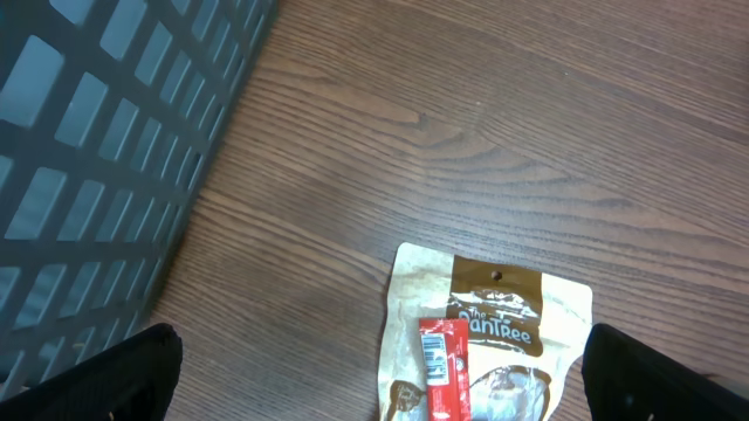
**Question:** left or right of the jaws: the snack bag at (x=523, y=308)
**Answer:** right

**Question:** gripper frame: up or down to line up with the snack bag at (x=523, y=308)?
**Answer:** Down.

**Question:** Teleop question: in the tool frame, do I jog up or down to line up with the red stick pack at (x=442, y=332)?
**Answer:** Down.

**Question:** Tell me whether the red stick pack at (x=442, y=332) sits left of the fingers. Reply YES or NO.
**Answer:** NO.

